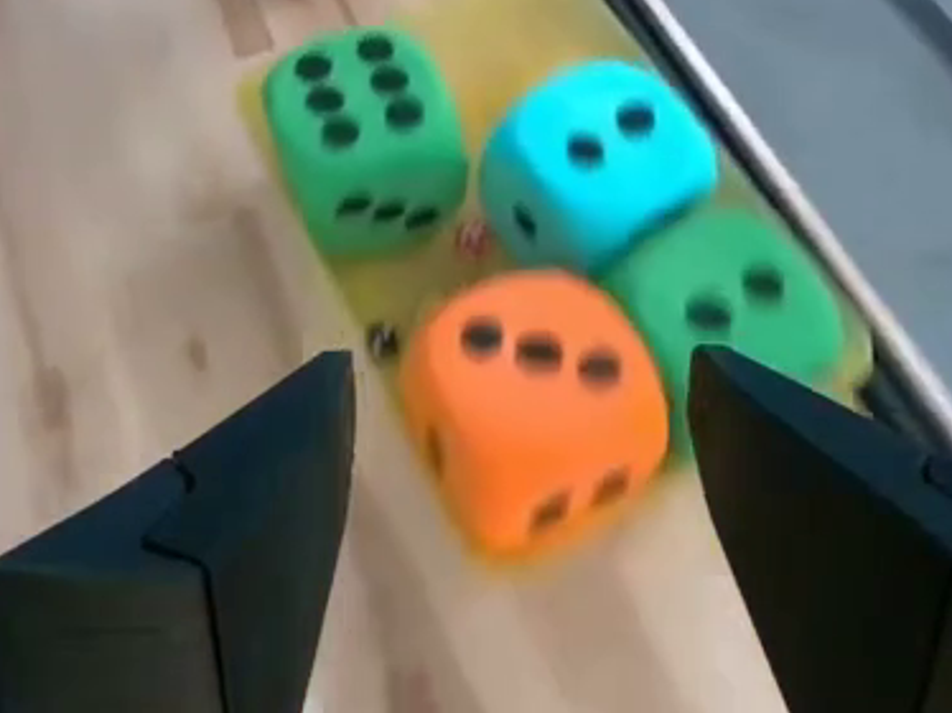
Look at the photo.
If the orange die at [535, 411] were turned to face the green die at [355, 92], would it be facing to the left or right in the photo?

Left.

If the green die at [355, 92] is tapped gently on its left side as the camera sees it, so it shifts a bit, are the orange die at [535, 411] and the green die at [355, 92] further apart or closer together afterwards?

Closer together.

